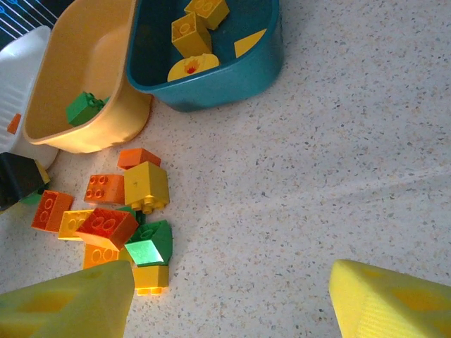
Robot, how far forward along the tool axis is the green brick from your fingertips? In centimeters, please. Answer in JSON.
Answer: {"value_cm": 28.4}
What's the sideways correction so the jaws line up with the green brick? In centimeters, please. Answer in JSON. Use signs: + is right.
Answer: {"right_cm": -18.3}
